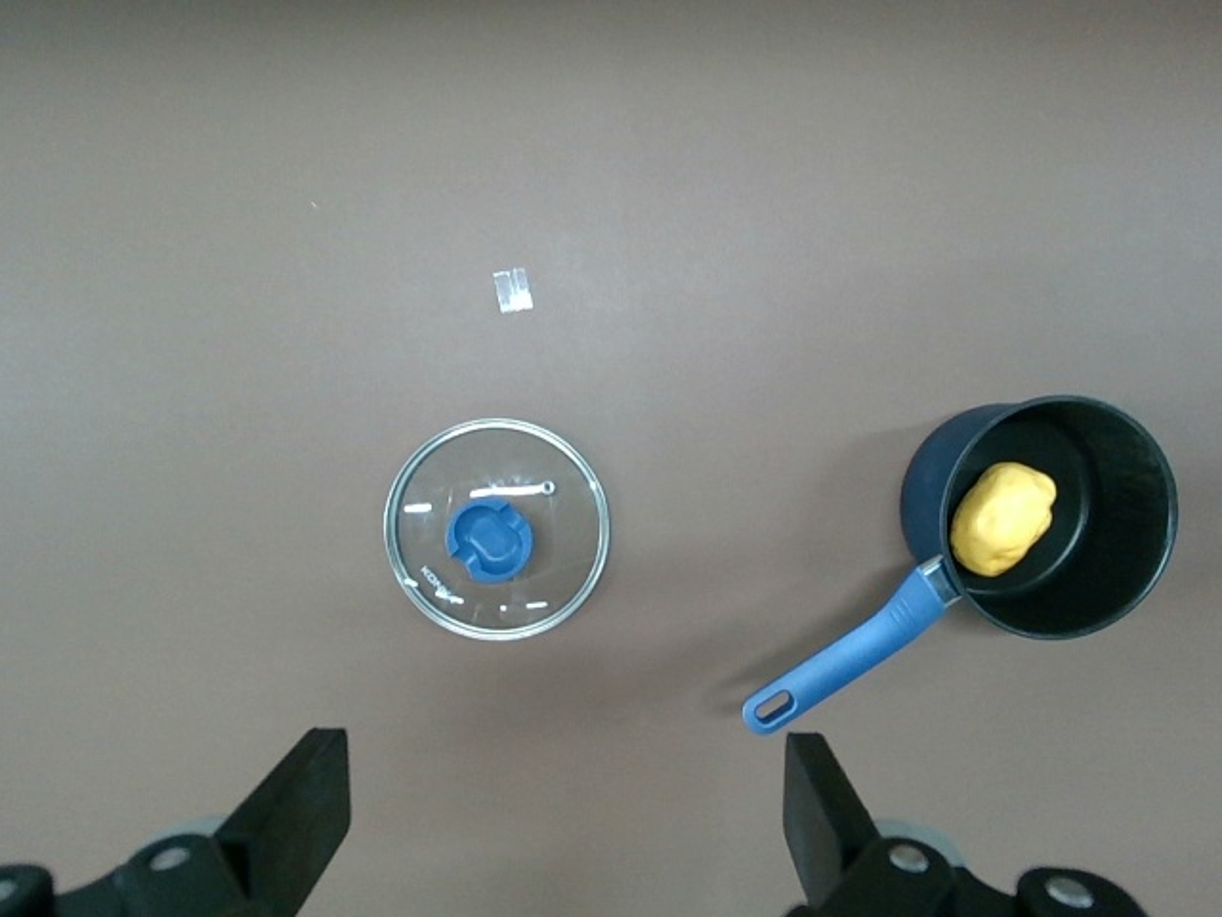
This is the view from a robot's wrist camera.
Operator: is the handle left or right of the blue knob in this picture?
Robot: right
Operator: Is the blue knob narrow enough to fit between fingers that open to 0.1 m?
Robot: yep
